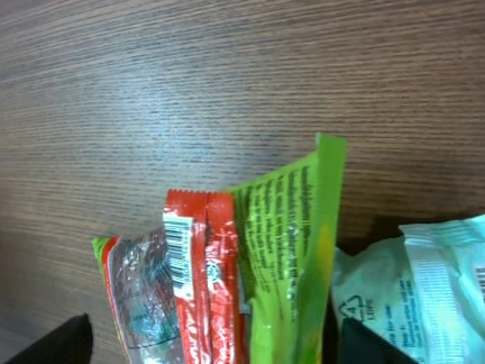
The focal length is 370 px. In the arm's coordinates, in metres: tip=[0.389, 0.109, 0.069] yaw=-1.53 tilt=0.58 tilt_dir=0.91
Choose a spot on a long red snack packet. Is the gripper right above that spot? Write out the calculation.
Long red snack packet: pixel (201, 235)
Where the gripper would land: (257, 298)
Error right in the picture ~ -0.024 m
Error up in the picture ~ 0.019 m
Picture right, in the arm's axes = (cos(yaw), sin(yaw)) = (cos(-1.53), sin(-1.53)) = (0.041, -0.999)
Picture up, in the arm's axes = (-sin(yaw), cos(yaw)) = (0.999, 0.041)
Move = error right * picture right + error up * picture up = -0.024 * (0.041, -0.999) + 0.019 * (0.999, 0.041) = (0.018, 0.025) m
Target = tip + move = (0.389, 0.109) + (0.018, 0.025) = (0.407, 0.134) m
Length of the move = sqrt(0.018**2 + 0.025**2) = 0.031 m
Lined up (within 0.02 m)? 0.031 >= 0.02, so no
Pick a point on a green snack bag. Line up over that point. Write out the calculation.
Green snack bag: pixel (289, 200)
Where the gripper would land: (257, 298)
Error right in the picture ~ 0.010 m
Error up in the picture ~ 0.034 m
Picture right, in the arm's axes = (cos(yaw), sin(yaw)) = (cos(-1.53), sin(-1.53)) = (0.041, -0.999)
Picture up, in the arm's axes = (-sin(yaw), cos(yaw)) = (0.999, 0.041)
Move = error right * picture right + error up * picture up = 0.010 * (0.041, -0.999) + 0.034 * (0.999, 0.041) = (0.034, -0.009) m
Target = tip + move = (0.389, 0.109) + (0.034, -0.009) = (0.423, 0.100) m
Length of the move = sqrt(0.034**2 + (-0.009)**2) = 0.035 m
Lined up before moving (within 0.02 m)? 0.035 >= 0.02, so no
